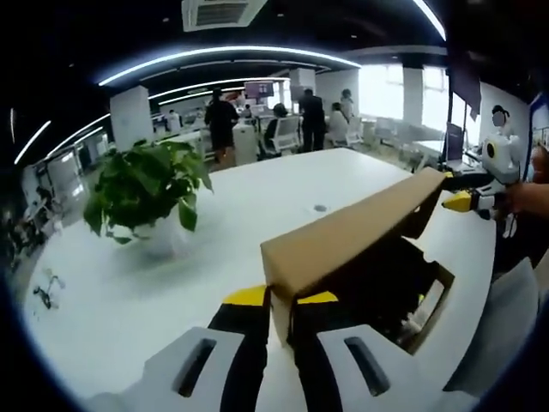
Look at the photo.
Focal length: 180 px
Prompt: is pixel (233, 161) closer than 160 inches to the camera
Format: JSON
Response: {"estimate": true}

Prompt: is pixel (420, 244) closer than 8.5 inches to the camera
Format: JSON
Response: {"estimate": false}

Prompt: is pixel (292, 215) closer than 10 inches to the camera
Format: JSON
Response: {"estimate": false}

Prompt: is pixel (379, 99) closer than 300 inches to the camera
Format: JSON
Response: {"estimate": true}

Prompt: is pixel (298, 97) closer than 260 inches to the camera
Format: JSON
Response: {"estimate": true}

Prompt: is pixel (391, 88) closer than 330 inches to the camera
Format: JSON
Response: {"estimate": true}

